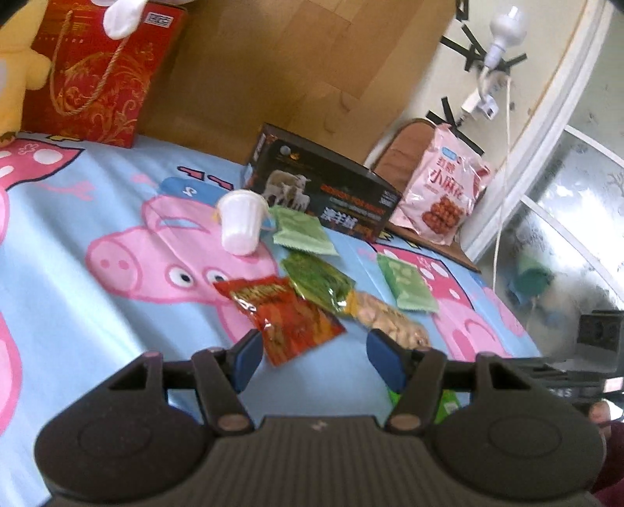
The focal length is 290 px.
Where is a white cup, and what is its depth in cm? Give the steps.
Pixel: (243, 210)
Edge pixels: (221, 225), (263, 219)
Apparent size = √((263 - 221)² + (225 - 219)²) = 42 px
Actual size ≈ 3.5 cm
Depth = focal length × actual size / apparent size = 290 × 3.5 / 42 = 24.2 cm
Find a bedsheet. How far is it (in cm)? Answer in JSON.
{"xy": [113, 257], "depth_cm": 15.9}
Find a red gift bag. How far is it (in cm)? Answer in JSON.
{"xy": [117, 87], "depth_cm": 23.4}
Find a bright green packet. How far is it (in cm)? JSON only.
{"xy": [410, 291], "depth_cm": 29.6}
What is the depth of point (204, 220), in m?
0.25
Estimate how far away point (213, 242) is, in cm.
23.1
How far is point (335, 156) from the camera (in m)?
0.43
